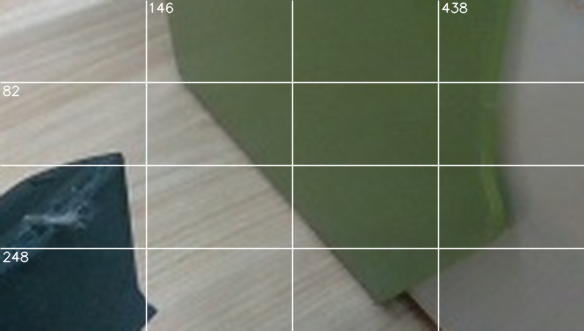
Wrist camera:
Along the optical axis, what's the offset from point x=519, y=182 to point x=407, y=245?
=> Point x=407, y=245 is 4.3 cm farther back.
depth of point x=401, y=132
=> Roughly 13.7 cm.
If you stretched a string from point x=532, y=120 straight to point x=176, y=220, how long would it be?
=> It comes to 13.7 cm.
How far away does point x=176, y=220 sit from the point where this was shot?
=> Close to 21.2 cm.
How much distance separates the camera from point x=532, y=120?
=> 9.7 cm from the camera.
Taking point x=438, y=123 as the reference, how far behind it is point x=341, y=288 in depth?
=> Point x=341, y=288 is farther by 6.9 cm.
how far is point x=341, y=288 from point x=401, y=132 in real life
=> About 7.0 cm.
